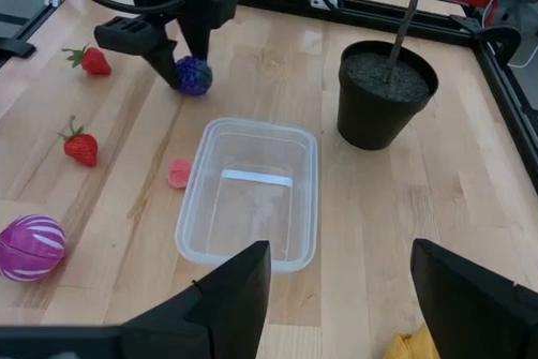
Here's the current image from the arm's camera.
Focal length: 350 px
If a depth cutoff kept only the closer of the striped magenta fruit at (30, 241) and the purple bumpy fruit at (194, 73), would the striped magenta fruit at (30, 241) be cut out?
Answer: no
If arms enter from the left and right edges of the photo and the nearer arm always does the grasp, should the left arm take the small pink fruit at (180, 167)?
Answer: yes
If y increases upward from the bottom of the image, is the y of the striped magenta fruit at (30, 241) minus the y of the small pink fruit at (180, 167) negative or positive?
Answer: negative
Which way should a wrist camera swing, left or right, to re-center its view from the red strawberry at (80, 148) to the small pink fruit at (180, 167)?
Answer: right
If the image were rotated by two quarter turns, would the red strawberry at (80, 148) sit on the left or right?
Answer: right
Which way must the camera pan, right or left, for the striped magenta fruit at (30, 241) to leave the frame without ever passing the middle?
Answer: right
